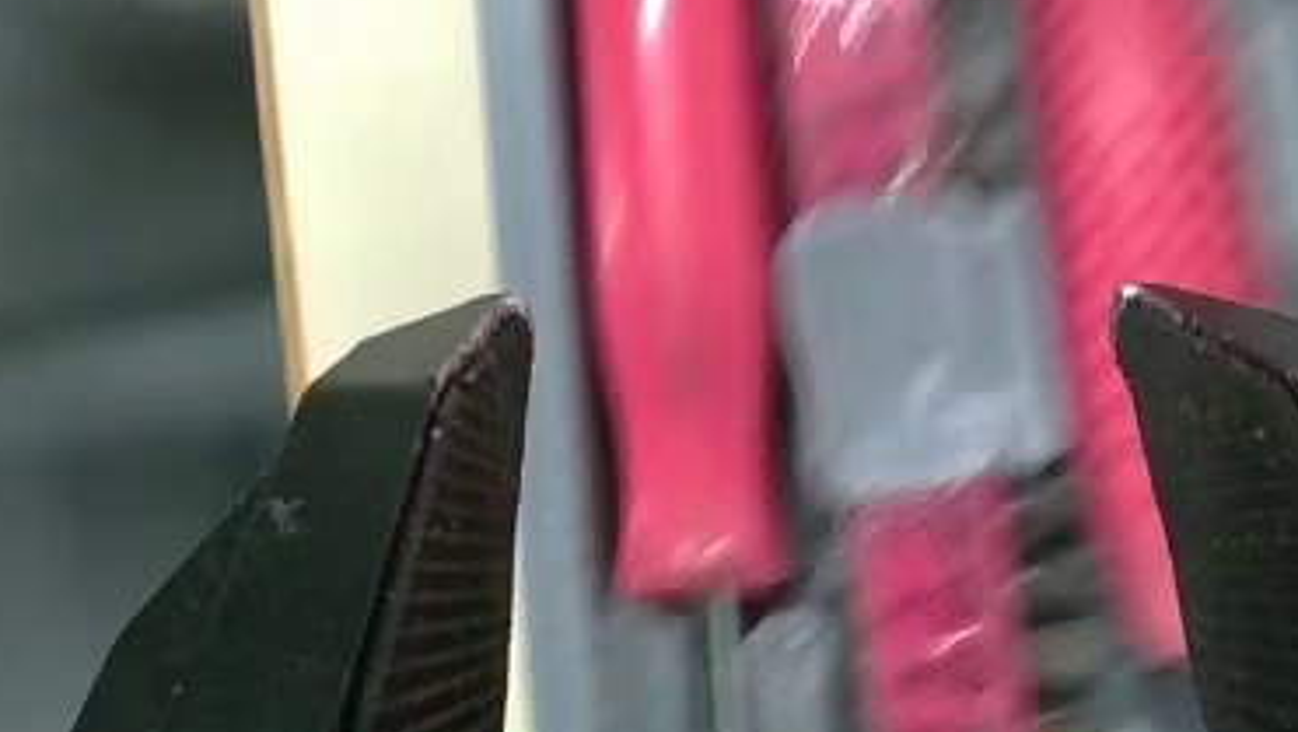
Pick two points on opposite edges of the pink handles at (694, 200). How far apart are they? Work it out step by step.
Actual span ≈ 2.3 cm
Edge pixels: (584, 205), (776, 197)
Span in pixels = √((776 - 584)² + (205 - 197)²) = 192 px
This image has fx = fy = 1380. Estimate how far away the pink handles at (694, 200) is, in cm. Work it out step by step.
Depth = focal length · actual span / span in pixels = 1380 · 2.3 / 192 = 16.5 cm
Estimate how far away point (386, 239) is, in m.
0.180
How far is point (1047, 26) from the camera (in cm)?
15.5
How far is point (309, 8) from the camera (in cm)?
18.6
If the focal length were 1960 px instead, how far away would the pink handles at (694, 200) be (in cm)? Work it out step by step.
Depth = focal length · actual span / span in pixels = 1960 · 2.3 / 192 = 23.5 cm
